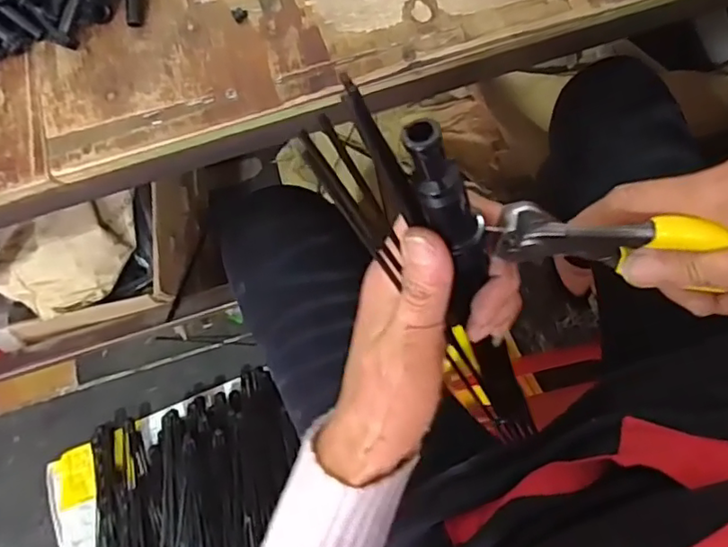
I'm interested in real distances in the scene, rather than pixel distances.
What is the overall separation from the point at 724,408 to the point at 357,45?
37.5 cm

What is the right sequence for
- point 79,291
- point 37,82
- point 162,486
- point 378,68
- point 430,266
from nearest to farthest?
point 430,266 < point 378,68 < point 37,82 < point 79,291 < point 162,486

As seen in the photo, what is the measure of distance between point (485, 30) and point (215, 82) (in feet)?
0.640

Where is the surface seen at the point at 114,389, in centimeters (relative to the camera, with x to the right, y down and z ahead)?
(-44.0, 20.0, 117.5)

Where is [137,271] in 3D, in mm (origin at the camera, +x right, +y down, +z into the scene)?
(-356, -12, 1017)

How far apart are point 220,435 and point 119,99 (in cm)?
70.5

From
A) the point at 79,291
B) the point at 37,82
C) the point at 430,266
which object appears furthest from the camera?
the point at 79,291

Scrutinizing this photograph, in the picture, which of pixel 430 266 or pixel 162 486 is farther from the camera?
pixel 162 486

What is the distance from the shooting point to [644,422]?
43.0 cm

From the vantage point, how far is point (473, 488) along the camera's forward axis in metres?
0.468

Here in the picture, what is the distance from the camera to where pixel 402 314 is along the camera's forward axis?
0.782 feet

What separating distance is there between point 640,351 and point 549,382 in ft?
1.911

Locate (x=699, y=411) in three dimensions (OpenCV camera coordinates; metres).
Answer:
(0.254, 0.103, 0.415)

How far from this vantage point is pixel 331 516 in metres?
0.278

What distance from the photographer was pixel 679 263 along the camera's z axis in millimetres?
221

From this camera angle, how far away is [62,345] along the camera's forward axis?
107.0 centimetres

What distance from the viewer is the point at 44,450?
3.791 feet

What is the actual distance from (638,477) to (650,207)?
24.2cm

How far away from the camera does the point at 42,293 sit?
928 mm

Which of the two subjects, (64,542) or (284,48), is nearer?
(284,48)

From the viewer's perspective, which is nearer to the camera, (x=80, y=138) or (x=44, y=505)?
(x=80, y=138)

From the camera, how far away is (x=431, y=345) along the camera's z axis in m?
0.239

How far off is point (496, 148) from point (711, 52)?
48.5cm
